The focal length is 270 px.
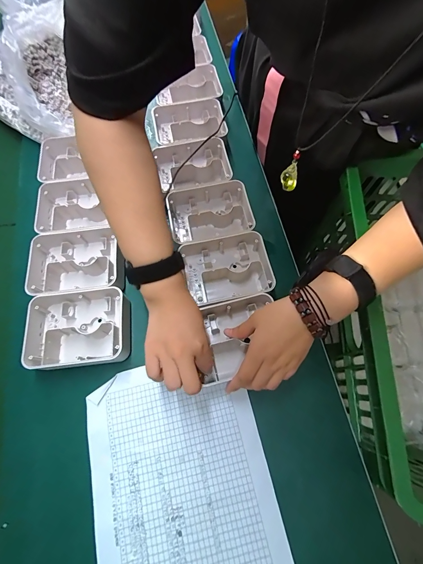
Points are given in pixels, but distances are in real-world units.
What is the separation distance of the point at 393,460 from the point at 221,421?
0.190m

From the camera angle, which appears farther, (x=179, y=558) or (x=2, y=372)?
(x=2, y=372)

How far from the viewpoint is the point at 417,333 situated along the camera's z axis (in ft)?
2.059

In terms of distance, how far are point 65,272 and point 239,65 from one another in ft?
1.572

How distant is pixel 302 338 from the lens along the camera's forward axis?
0.997ft

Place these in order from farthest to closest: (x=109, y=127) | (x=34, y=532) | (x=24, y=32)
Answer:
(x=24, y=32) → (x=34, y=532) → (x=109, y=127)

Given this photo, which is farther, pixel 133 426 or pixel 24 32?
pixel 24 32

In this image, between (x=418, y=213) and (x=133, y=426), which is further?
(x=133, y=426)

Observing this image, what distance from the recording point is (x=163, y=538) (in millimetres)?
311

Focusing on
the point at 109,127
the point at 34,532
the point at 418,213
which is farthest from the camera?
the point at 34,532

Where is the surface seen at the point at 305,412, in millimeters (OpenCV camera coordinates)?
(128, 177, 370)

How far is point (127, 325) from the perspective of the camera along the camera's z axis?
399 mm

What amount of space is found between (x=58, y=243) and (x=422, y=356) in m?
0.767

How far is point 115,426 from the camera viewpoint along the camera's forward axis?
350mm

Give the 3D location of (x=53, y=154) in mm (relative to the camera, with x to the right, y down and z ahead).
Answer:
(-280, -226, 481)

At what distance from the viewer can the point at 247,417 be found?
357 mm

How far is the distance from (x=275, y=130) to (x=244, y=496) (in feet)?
1.647

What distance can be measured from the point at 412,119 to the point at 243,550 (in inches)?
18.24

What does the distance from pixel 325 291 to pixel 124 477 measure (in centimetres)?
32.6

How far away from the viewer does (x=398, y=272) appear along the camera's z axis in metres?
0.291

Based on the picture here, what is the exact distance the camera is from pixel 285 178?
0.287 meters

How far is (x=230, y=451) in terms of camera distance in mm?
342

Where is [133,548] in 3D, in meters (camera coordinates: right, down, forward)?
(-0.089, 0.301, 0.308)
